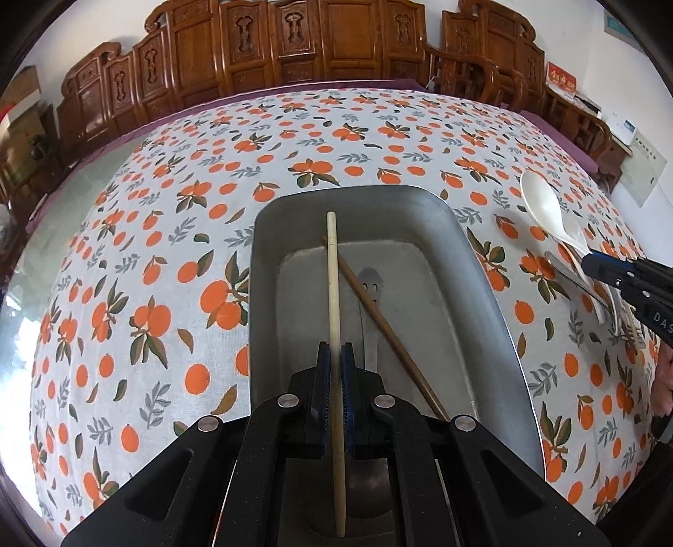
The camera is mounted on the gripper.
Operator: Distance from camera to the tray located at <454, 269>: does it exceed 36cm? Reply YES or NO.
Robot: NO.
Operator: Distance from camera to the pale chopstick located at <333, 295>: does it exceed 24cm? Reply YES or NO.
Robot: NO.
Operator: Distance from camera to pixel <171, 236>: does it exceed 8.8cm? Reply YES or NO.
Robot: YES.
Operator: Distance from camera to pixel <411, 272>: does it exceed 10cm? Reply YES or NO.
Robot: YES.
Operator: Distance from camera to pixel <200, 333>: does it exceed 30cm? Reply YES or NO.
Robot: NO.
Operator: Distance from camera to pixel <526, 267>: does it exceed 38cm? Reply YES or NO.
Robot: NO.
